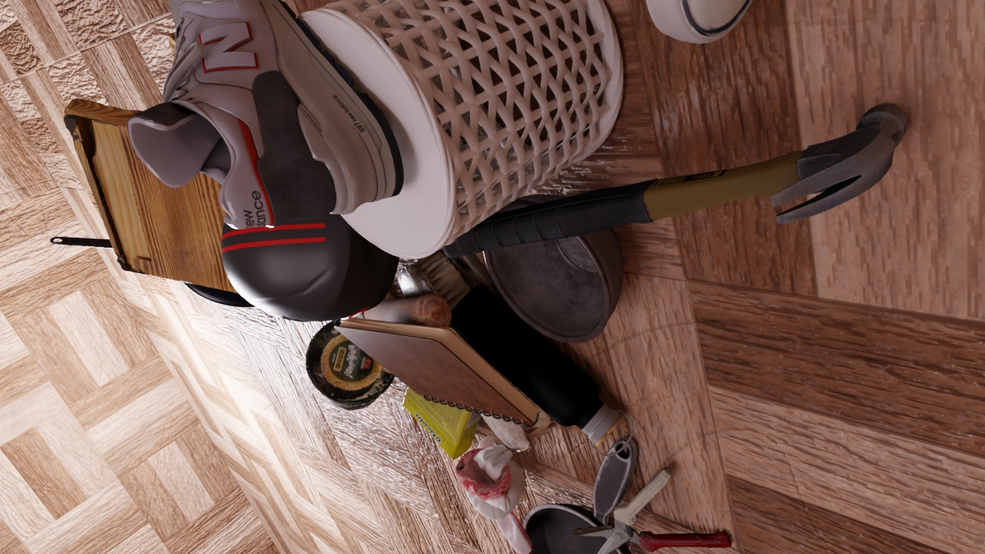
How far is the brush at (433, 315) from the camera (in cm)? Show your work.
Opposite edges: (404, 260), (540, 434)
Actual size across the line of sight ~ 27.0 cm
Apparent size = sqrt((540 - 404)**2 + (434 - 260)**2) = 221 px
Focal length ~ 710 px
Depth = focal length * actual size / apparent size = 710 * 27.0 / 221 = 86.7 cm
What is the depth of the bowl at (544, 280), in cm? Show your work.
Opposite edges: (484, 261), (623, 261)
Actual size across the line of sight ~ 12.6 cm
Apparent size = 623 - 484 = 139 px
Depth = focal length * actual size / apparent size = 710 * 12.6 / 139 = 64.4 cm
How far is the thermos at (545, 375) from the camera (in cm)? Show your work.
Opposite edges: (461, 300), (609, 431)
Actual size across the line of sight ~ 21.5 cm
Apparent size = sqrt((609 - 461)**2 + (431 - 300)**2) = 198 px
Depth = focal length * actual size / apparent size = 710 * 21.5 / 198 = 77.1 cm
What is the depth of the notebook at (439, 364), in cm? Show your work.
Opposite edges: (338, 326), (541, 412)
Actual size across the line of sight ~ 24.8 cm
Apparent size = sqrt((541 - 338)**2 + (412 - 326)**2) = 220 px
Depth = focal length * actual size / apparent size = 710 * 24.8 / 220 = 80.0 cm
